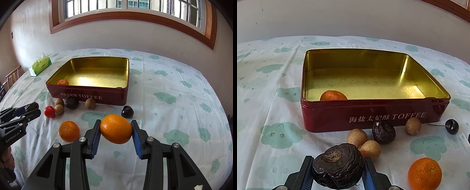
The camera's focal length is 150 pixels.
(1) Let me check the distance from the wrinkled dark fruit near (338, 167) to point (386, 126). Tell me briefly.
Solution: The distance is about 4.5 in.
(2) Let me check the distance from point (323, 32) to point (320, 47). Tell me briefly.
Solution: The distance is about 9.9 in.
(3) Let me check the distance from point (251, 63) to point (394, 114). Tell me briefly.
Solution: The distance is about 15.2 in.
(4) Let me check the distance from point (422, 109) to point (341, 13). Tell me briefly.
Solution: The distance is about 22.8 in.
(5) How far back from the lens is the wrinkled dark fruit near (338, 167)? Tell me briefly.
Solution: The wrinkled dark fruit near (338, 167) sits about 3.7 in away.
